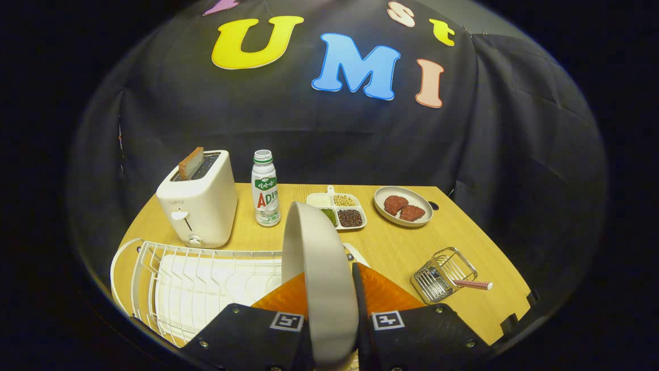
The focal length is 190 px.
From where this photo was taken, how far away is the white toaster located at x=199, y=200?
249 mm

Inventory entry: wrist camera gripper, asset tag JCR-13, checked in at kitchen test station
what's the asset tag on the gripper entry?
JCR-13

What's the z-distance of pixel x=432, y=188 from the camera?
720 mm

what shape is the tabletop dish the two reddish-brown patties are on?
It's round.

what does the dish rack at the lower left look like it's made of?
It looks like white-coated metal wire.

Does the pale grey plate located at x=320, y=265 or pixel x=330, y=207 sit farther from the camera?
pixel x=330, y=207

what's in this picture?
A gripper with orange fingers holds a pale dish over a wooden table set with kitchen items and food, with a black curtain and colourful letters behind.

depth from camera for the drink bottle located at x=265, y=189
345 mm

